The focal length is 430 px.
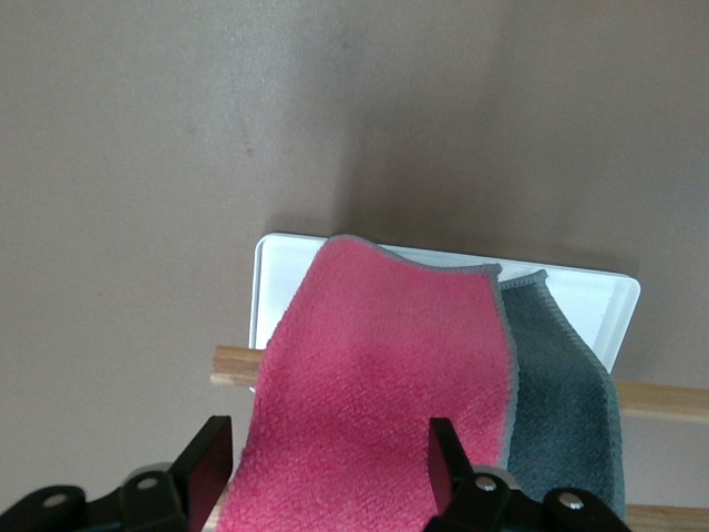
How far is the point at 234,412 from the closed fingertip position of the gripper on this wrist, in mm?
145

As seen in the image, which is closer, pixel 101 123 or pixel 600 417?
pixel 600 417

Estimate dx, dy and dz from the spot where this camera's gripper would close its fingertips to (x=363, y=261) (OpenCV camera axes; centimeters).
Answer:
(1.3, -6.7, 5.8)

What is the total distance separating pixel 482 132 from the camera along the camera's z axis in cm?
24.0

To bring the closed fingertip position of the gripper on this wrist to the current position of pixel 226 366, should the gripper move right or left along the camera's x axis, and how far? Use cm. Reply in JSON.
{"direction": "left", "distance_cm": 3.7}

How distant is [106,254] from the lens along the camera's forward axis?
0.807ft

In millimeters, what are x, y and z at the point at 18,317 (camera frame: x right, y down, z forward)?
(-203, 28, 254)

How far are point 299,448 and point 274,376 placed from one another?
26 mm

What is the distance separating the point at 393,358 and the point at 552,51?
0.614 ft

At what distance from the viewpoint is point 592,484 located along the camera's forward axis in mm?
154

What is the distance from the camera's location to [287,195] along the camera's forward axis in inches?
9.57

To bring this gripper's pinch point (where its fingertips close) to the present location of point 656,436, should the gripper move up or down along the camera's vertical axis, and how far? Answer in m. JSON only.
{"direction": "down", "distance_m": 0.062}

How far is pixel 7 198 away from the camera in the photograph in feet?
0.762

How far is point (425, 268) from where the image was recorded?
0.747 ft

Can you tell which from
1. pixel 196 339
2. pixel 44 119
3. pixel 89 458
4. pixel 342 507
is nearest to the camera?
pixel 342 507

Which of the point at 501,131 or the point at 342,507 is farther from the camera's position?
the point at 501,131

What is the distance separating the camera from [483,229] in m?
0.258

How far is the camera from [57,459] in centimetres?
28.8

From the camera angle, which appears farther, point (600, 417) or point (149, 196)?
point (149, 196)

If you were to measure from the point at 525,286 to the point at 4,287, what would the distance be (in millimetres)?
299

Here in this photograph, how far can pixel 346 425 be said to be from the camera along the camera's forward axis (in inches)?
6.04

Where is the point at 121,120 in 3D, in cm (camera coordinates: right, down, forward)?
(-12.4, -7.9, 22.4)

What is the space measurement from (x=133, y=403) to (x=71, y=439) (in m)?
0.051

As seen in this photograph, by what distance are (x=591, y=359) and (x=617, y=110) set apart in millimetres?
150

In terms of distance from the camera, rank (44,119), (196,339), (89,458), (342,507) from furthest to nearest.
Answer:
(89,458)
(196,339)
(44,119)
(342,507)

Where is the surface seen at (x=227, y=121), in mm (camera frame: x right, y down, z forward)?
(-69, -80, 228)
